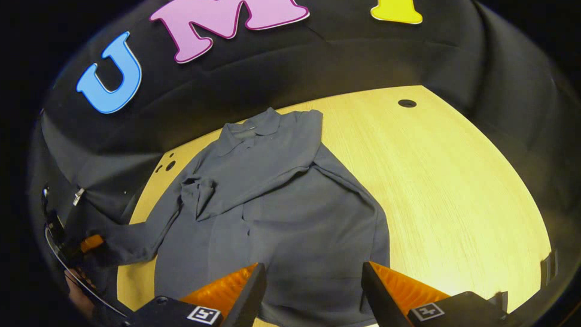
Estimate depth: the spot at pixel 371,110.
49.1 cm
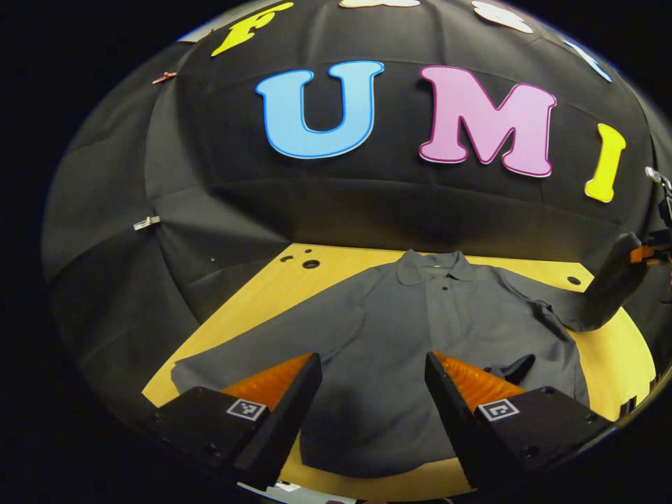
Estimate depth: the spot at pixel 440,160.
44.0 cm
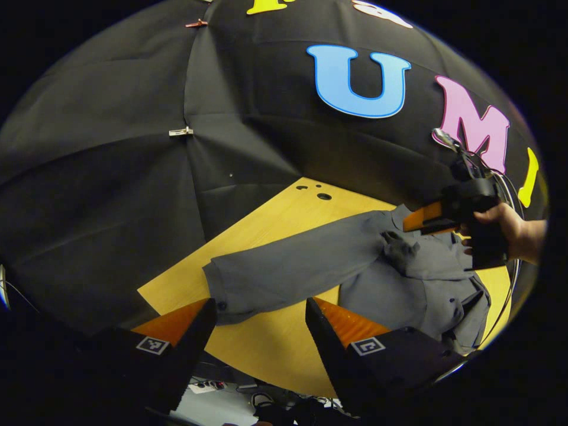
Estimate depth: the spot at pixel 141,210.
54.4 cm
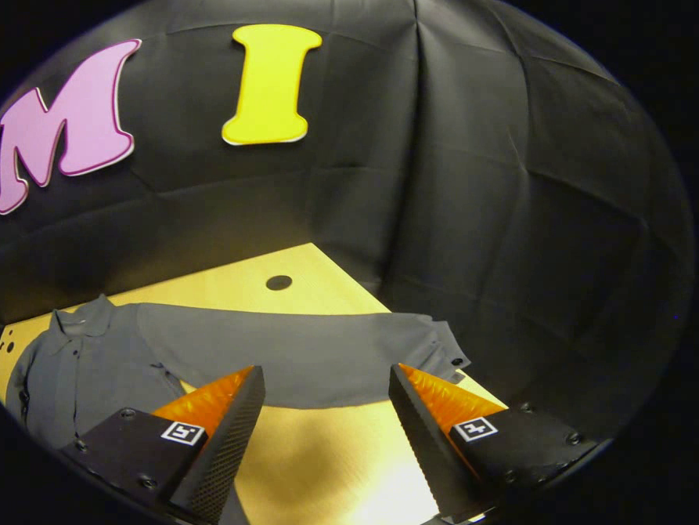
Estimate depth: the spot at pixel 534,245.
49.1 cm
